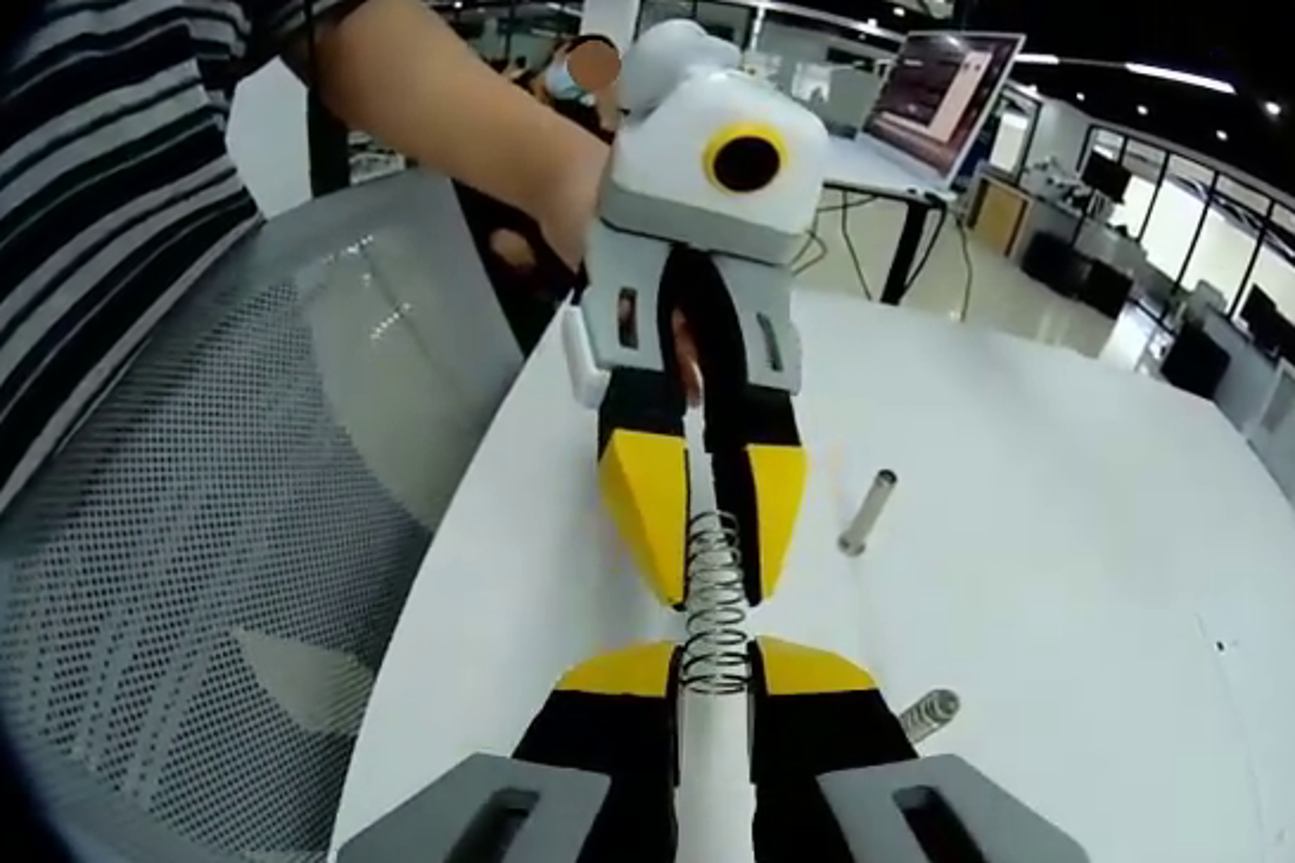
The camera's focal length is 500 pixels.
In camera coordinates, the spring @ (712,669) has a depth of 11.8 centimetres.
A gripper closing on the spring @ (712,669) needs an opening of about 1.6 centimetres.
